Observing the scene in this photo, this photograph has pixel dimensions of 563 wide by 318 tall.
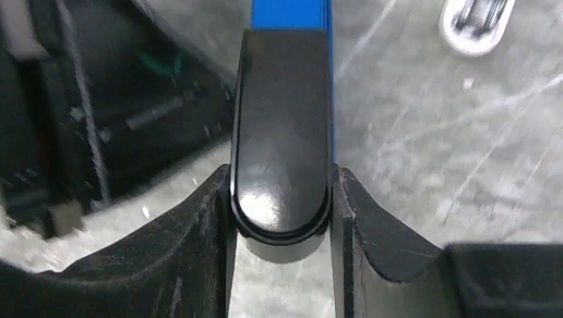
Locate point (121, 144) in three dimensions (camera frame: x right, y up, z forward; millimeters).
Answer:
(-48, 5, 146)

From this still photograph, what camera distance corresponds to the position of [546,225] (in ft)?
0.686

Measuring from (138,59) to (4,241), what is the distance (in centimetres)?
12.5

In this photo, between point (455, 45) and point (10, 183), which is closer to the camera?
point (10, 183)

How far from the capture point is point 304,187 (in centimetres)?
12.6

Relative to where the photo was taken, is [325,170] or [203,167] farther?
[203,167]

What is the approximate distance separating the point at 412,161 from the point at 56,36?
15.1cm

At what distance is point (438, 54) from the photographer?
0.206 m

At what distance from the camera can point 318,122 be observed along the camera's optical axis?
0.129 m

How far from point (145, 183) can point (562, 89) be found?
0.597 feet

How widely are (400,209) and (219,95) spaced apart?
0.315 feet

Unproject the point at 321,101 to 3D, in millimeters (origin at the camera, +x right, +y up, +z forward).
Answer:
(11, 16, 131)

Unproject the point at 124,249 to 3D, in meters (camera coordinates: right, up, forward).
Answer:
(-0.028, -0.016, 0.088)

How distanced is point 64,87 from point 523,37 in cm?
18.7

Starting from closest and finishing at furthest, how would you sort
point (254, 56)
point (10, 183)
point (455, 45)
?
point (10, 183), point (254, 56), point (455, 45)

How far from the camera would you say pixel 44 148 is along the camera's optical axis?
0.121m

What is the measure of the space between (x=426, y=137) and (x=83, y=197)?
14.2cm

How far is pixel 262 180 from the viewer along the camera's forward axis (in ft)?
0.419

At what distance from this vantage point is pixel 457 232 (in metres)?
0.211

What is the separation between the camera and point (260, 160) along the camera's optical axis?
0.129 metres

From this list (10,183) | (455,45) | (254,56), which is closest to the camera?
(10,183)

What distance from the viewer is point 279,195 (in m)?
0.127

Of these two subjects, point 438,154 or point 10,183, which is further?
point 438,154
